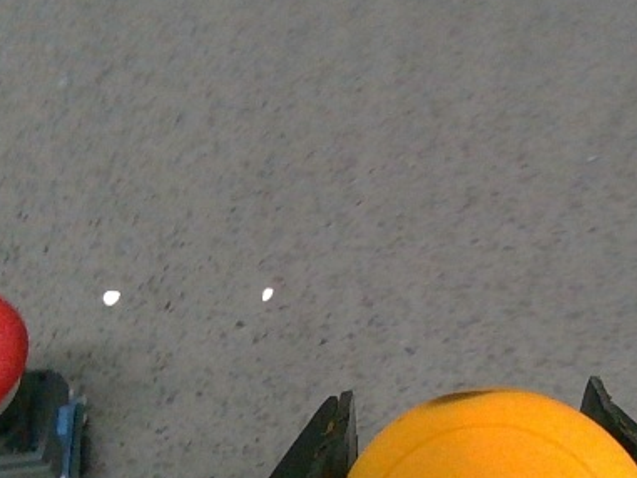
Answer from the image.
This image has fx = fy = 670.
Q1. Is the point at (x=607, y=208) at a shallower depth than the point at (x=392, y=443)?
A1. nope

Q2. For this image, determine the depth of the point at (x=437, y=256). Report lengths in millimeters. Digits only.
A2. 270

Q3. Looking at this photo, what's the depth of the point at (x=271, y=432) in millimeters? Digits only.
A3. 217

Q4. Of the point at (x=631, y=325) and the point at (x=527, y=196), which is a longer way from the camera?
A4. point at (x=527, y=196)

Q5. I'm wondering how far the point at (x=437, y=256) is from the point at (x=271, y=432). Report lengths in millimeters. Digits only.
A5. 100

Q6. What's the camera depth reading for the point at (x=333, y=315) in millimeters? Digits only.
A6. 249

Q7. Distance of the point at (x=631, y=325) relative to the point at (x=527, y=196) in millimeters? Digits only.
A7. 75

